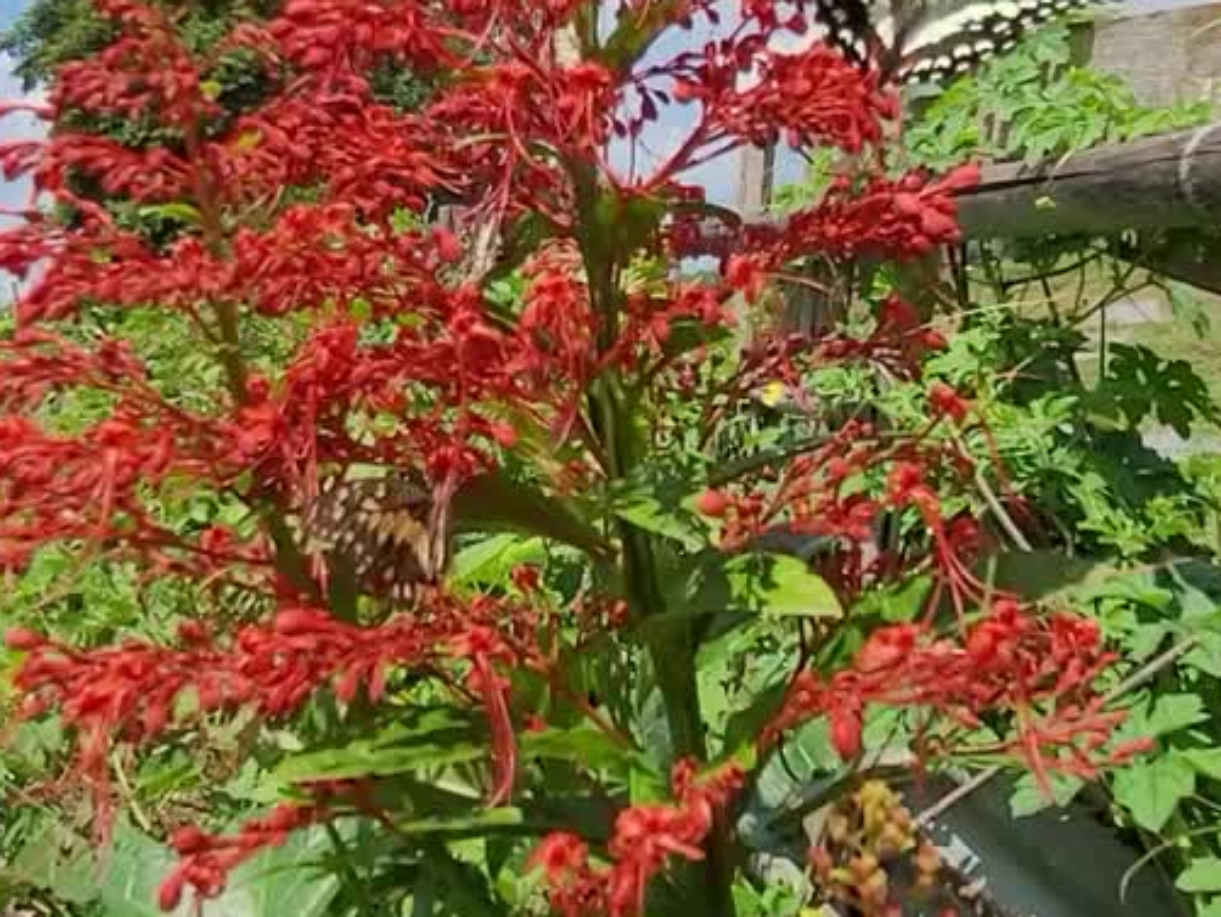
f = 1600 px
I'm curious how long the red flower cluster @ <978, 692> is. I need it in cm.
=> 8.9
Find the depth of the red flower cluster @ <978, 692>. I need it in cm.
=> 42.5
